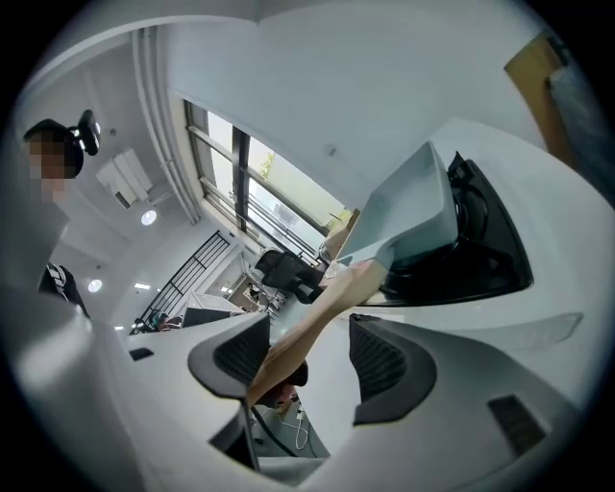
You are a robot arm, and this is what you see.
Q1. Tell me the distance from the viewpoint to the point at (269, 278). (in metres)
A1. 1.49

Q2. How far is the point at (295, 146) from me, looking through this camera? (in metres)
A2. 1.27

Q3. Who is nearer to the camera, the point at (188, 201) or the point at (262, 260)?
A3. point at (262, 260)

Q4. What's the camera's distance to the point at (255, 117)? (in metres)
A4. 1.19

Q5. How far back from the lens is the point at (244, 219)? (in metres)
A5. 3.73

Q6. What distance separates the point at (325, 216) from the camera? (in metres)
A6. 2.24

